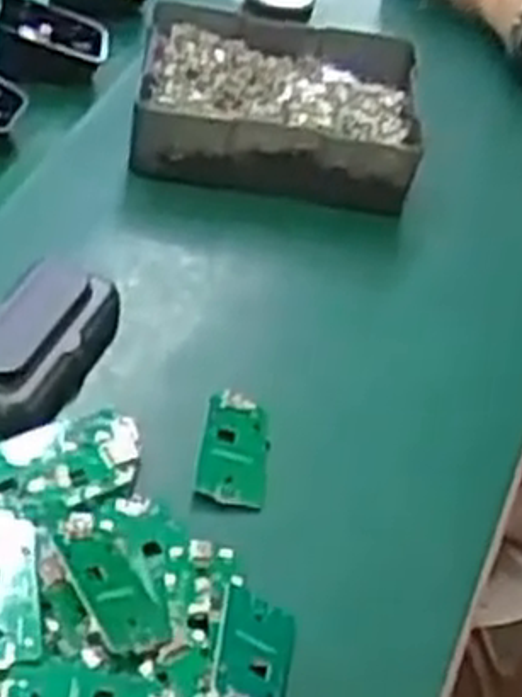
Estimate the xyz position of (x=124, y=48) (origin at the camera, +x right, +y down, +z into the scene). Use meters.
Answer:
(-0.089, -0.193, 0.824)

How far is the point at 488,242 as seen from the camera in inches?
29.36

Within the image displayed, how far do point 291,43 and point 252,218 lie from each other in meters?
0.130

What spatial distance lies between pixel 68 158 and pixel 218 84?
10.2 centimetres

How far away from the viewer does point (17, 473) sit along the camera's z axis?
52.7 centimetres

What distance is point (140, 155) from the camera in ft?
2.311

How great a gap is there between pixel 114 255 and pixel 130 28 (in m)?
0.240

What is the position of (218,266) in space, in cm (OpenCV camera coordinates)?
(-2.3, -4.3, 67.0)

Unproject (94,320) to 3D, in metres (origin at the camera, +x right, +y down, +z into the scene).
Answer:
(-0.079, -0.013, 0.594)

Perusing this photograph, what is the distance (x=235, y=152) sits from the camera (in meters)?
0.705

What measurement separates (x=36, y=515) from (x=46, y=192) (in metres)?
0.251

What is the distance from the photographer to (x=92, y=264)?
646 millimetres

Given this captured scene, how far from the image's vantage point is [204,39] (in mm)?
768

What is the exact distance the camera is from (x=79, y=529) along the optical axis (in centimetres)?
51.0

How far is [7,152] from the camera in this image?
2.365 feet

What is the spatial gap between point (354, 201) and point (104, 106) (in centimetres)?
16.6

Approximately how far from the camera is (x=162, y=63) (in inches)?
29.59
